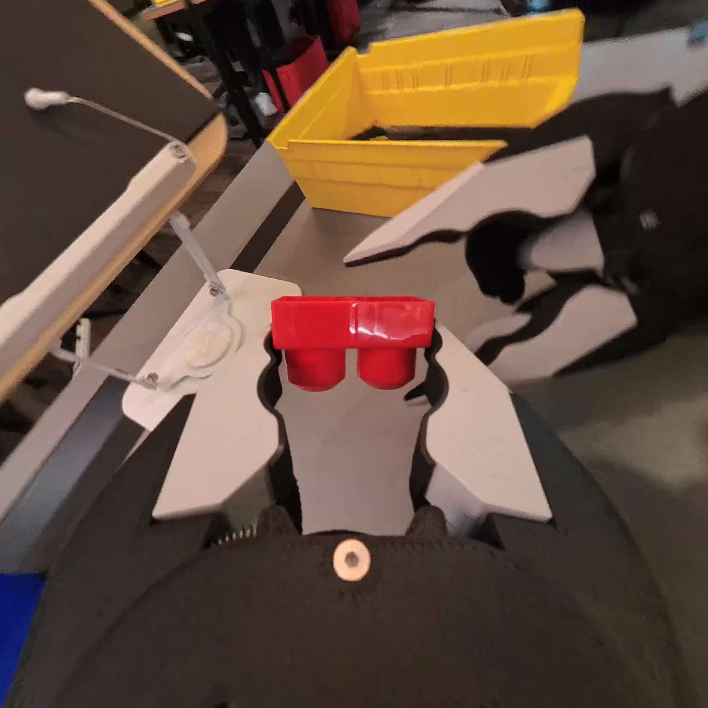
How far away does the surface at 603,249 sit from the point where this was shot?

131 mm.

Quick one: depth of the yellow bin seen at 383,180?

331 mm.

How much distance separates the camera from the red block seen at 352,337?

117 mm.

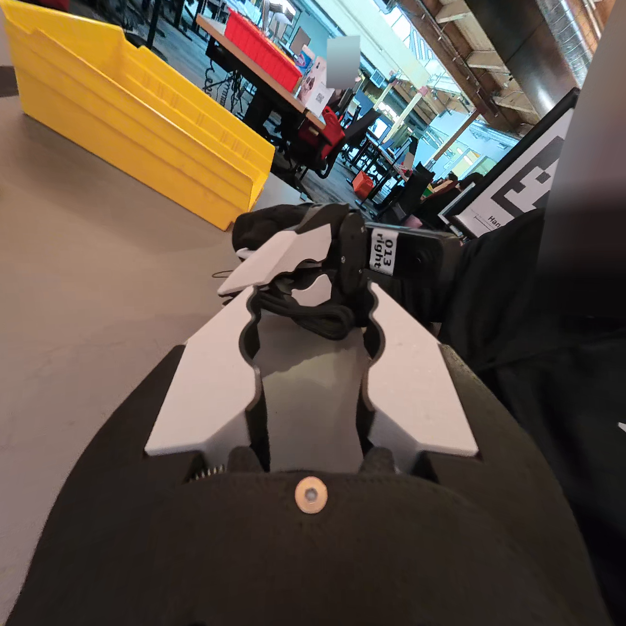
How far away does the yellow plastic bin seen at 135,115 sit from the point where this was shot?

312 mm.

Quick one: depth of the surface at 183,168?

352 mm.

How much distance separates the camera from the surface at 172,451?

60 mm.

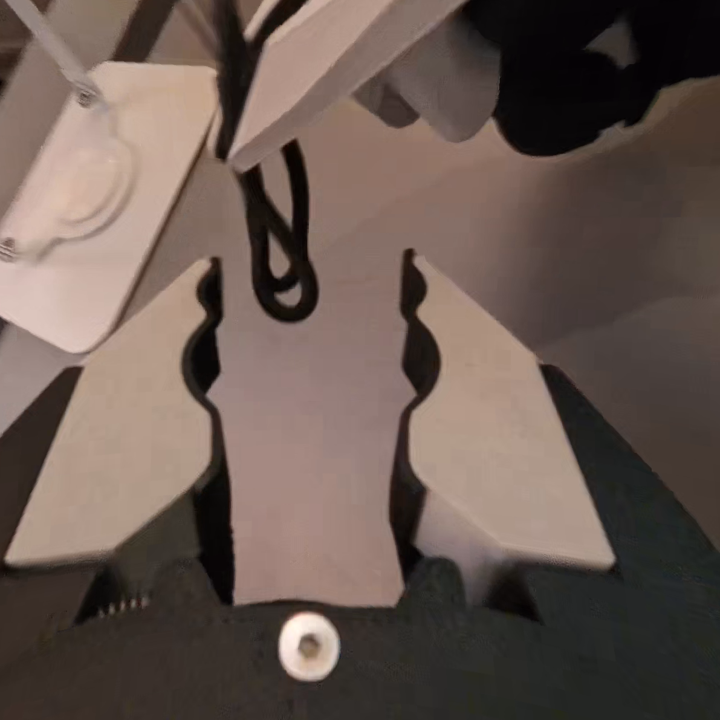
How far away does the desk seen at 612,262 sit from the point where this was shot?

221 mm.

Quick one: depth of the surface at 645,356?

211 mm.

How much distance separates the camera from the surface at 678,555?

69 mm.

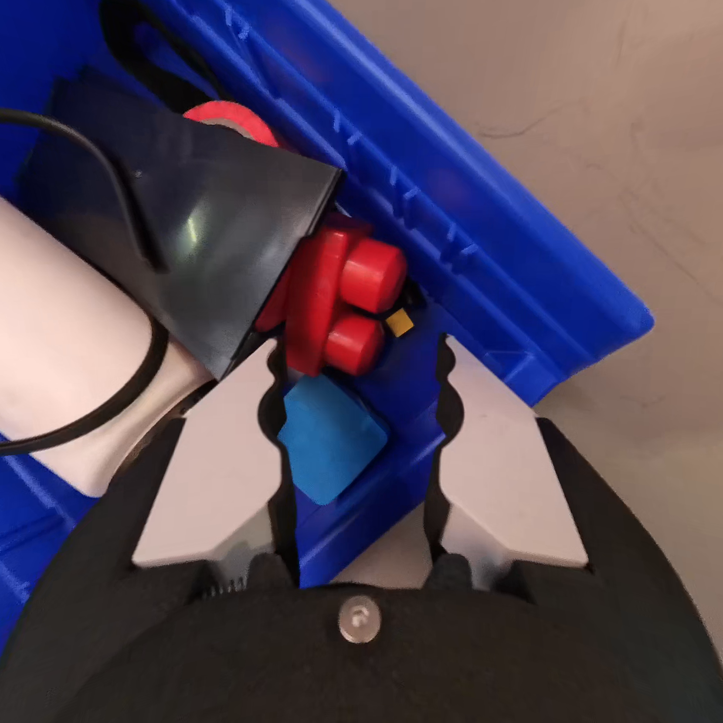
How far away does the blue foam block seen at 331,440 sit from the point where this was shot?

164 mm.

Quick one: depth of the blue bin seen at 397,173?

101 mm.

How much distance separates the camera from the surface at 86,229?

163 mm.

